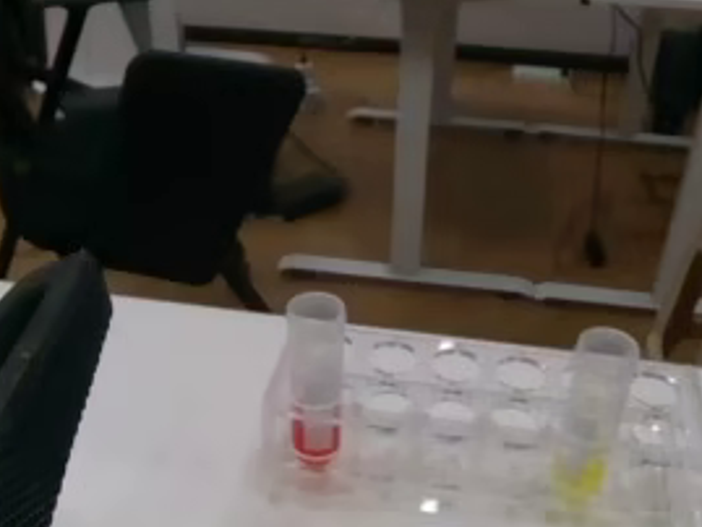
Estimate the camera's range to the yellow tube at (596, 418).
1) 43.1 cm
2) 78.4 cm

1) 43.1 cm

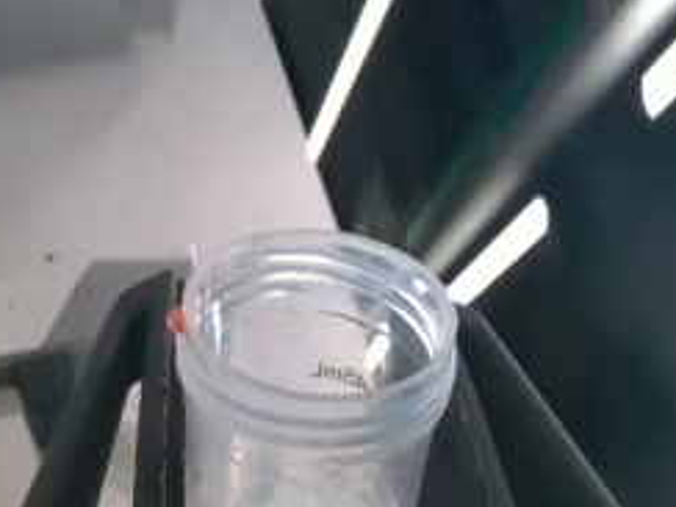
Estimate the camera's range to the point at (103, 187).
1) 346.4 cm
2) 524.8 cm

1) 346.4 cm

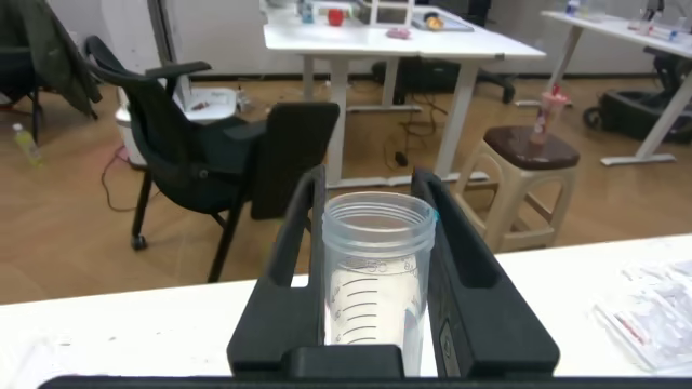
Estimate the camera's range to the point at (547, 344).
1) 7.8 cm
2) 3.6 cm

1) 7.8 cm

